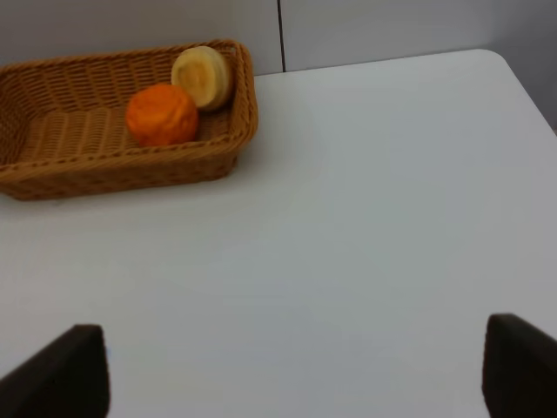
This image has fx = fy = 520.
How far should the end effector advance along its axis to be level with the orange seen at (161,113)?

428 mm.

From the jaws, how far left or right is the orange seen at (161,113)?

Left: 119 mm.

